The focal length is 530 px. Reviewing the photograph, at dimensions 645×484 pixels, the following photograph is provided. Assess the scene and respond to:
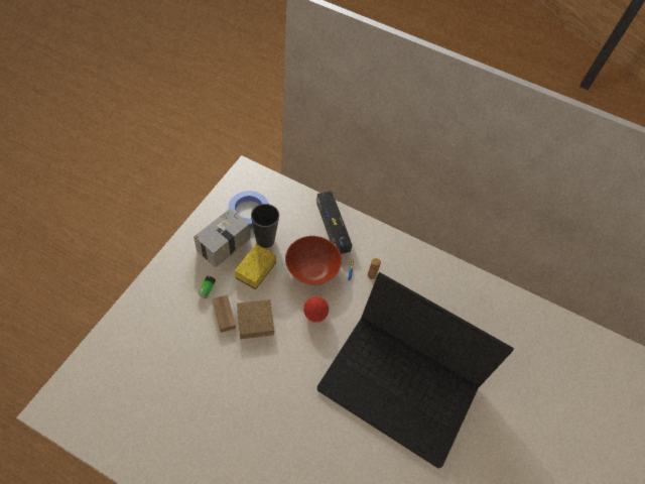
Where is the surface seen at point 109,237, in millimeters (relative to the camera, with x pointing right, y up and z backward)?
(-923, 20, -2310)

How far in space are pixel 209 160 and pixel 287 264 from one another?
1.411 m

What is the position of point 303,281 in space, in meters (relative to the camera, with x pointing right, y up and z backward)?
(-0.046, -0.098, -1.311)

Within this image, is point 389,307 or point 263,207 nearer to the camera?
point 389,307

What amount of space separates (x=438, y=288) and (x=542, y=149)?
44.8cm

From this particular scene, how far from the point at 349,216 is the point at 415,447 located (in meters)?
0.627

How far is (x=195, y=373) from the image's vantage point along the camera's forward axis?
120.8 centimetres

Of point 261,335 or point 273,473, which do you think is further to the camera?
point 261,335

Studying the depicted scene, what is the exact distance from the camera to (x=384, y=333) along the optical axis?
129.0 centimetres

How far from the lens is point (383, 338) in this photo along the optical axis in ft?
4.204

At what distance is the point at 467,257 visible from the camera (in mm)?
1845

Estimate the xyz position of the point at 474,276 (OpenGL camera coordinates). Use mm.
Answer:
(402, -92, -1414)

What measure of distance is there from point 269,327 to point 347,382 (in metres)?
0.221

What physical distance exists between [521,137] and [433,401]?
706 millimetres

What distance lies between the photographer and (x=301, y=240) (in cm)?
138.4

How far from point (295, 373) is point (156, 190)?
152.9cm

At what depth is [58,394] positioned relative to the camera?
3.795 ft

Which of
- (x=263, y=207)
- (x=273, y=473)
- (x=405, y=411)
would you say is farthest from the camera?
(x=263, y=207)

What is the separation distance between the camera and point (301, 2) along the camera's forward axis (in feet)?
4.591

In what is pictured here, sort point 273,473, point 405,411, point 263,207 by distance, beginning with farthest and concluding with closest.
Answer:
1. point 263,207
2. point 405,411
3. point 273,473

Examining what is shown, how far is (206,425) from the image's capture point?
3.770ft

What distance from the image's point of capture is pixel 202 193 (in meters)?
2.484
